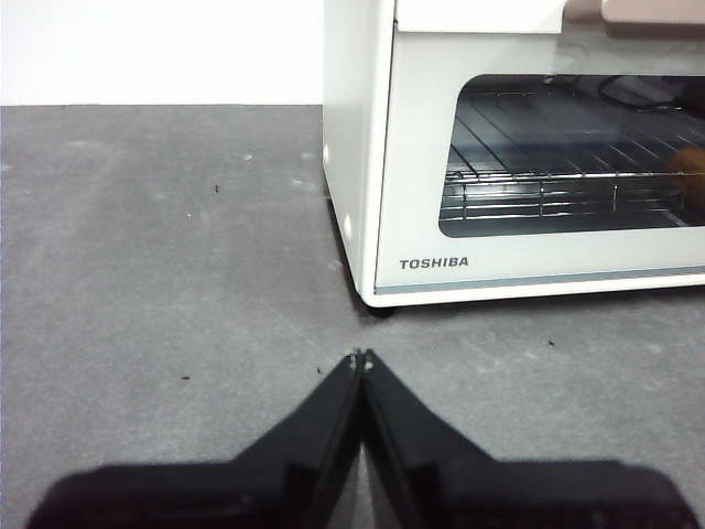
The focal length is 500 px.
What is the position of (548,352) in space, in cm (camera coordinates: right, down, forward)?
(11.3, 5.2, 30.3)

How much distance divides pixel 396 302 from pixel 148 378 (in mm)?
143

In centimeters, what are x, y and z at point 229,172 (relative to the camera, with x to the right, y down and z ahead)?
(-13.2, -9.3, 50.4)

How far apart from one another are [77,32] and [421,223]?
0.574m

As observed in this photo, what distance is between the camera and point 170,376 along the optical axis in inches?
10.84

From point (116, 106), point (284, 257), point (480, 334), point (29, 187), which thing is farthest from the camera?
point (116, 106)

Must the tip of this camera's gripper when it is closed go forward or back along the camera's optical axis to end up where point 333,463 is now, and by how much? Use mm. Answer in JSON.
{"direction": "back", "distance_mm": 40}

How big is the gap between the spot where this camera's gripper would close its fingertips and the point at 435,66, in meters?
0.154

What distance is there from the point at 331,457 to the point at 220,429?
7.34 inches

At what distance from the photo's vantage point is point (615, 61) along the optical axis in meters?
0.232

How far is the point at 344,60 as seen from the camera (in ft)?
0.952

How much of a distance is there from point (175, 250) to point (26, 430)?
0.545ft

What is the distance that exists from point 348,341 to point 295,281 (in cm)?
7.2

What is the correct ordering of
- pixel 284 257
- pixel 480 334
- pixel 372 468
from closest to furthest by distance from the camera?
pixel 372 468, pixel 480 334, pixel 284 257

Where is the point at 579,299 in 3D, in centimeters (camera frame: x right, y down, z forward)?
(15.2, 2.4, 34.8)

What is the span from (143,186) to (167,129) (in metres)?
0.161

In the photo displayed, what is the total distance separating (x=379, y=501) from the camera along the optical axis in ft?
0.328

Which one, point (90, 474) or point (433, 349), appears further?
point (433, 349)

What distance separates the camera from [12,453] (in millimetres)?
232

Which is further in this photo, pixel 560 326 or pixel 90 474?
pixel 560 326

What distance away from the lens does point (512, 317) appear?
0.328m

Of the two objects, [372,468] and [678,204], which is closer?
[372,468]

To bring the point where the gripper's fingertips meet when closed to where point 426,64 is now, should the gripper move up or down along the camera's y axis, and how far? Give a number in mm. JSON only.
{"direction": "up", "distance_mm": 117}

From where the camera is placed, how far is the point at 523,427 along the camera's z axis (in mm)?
256

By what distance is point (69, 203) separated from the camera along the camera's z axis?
0.436 metres

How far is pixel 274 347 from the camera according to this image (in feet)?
0.975

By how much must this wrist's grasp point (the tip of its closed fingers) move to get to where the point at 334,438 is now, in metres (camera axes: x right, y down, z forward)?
(-0.005, 0.000, -0.038)
